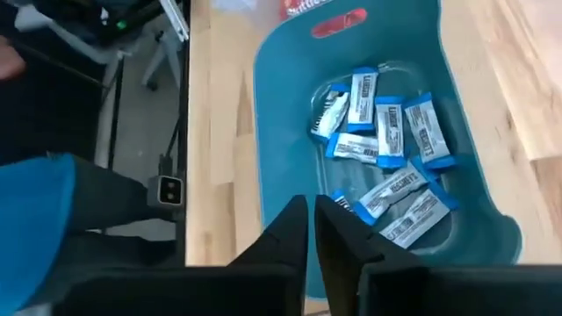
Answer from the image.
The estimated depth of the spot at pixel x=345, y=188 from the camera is 1.1 feet.
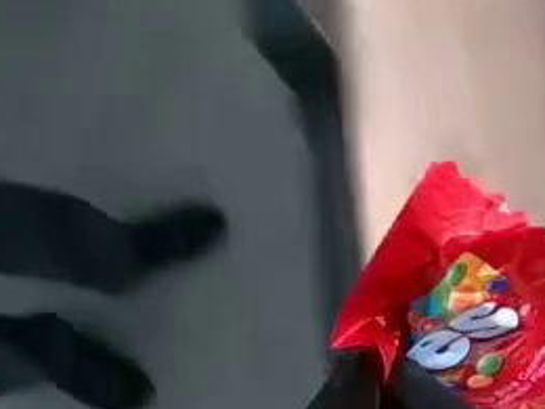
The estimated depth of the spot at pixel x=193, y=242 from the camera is 4.2 feet.
